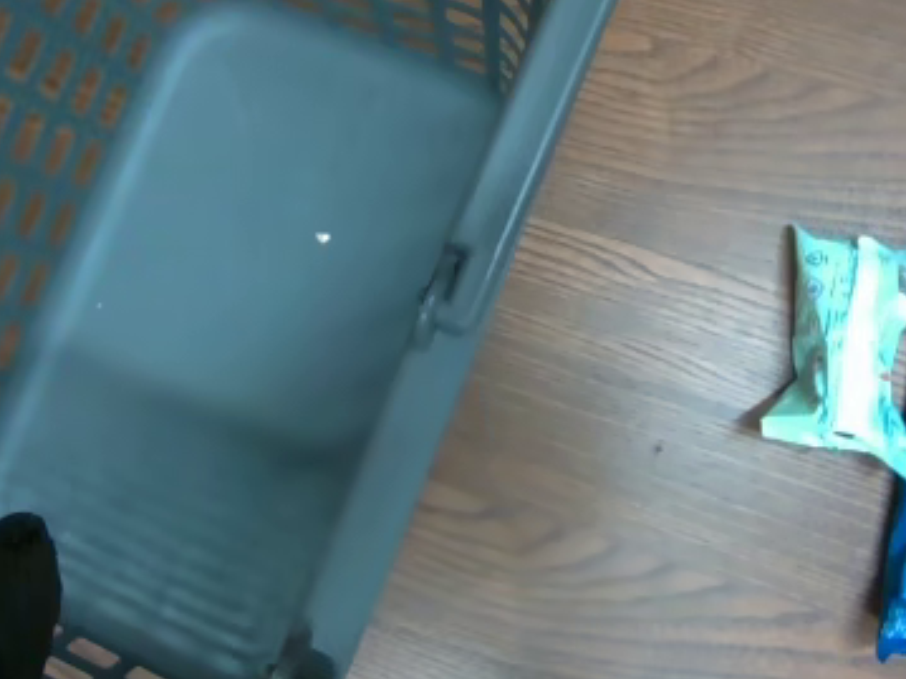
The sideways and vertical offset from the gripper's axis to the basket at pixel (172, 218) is 17.7 centimetres to the left and 10.8 centimetres down.
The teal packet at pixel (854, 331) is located 36.3 centimetres from the end effector's fingertips.
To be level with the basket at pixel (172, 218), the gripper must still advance 36.9 centimetres.
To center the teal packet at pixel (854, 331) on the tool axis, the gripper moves 18.7 centimetres to the right and 13.3 centimetres down.
